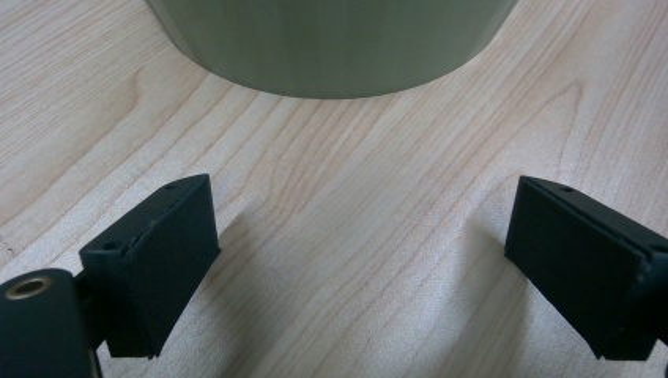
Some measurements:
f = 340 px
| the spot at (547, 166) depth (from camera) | 4 inches |
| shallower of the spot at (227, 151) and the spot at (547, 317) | The spot at (547, 317) |
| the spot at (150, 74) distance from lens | 5 inches |
